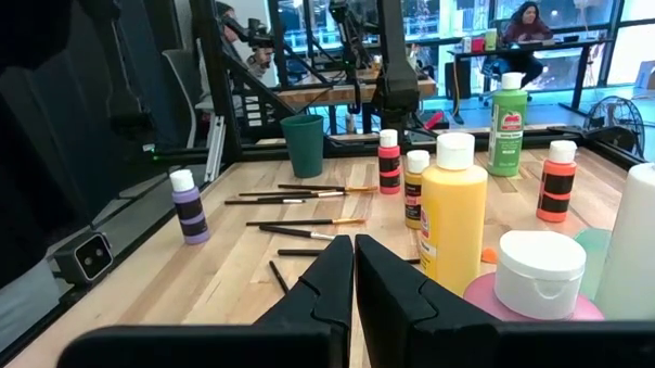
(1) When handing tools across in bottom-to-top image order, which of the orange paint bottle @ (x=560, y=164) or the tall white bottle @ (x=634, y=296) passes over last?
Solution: the orange paint bottle
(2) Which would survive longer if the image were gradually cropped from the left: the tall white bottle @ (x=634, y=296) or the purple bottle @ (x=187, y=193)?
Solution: the tall white bottle
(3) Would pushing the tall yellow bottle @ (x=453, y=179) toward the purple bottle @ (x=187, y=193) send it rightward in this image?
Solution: no
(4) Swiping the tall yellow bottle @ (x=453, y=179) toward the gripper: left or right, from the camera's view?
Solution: left
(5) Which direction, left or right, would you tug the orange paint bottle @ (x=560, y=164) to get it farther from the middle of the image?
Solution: right
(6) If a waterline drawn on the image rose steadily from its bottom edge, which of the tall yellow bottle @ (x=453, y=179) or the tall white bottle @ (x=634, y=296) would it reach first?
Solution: the tall white bottle
